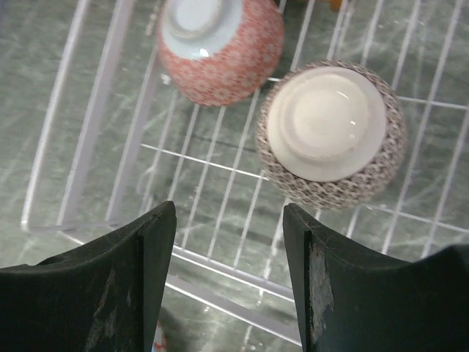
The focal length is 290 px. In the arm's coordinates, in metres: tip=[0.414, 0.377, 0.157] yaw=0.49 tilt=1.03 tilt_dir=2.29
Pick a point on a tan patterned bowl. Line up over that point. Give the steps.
Tan patterned bowl: pixel (331, 137)
Going straight down, the gripper lands at: (287, 206)
Offset right in the picture: about 0.047 m
Offset up in the picture: about 0.042 m
Picture right, in the arm's axes = (cos(yaw), sin(yaw)) = (cos(0.49), sin(0.49)) = (0.882, 0.471)
Picture up, in the arm's axes = (-sin(yaw), cos(yaw)) = (-0.471, 0.882)
Move = offset right * picture right + offset up * picture up = 0.047 * (0.882, 0.471) + 0.042 * (-0.471, 0.882) = (0.022, 0.059) m
Goal = tip + move = (0.414, 0.377) + (0.022, 0.059) = (0.436, 0.436) m
Length of the move = sqrt(0.022^2 + 0.059^2) = 0.063 m
Lined up to begin with (within 0.02 m)? 0.063 >= 0.02, so no
